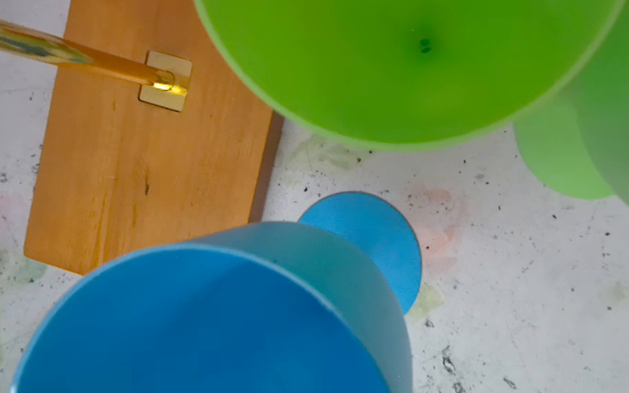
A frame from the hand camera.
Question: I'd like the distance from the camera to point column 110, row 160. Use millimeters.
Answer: 265 millimeters

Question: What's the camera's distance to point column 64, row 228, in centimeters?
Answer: 27.6 centimeters

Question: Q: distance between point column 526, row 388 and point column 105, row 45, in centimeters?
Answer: 27.9 centimeters

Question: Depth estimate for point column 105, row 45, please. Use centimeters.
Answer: 26.0 centimeters

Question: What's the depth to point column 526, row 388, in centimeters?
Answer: 23.8 centimeters

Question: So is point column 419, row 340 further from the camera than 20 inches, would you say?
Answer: no

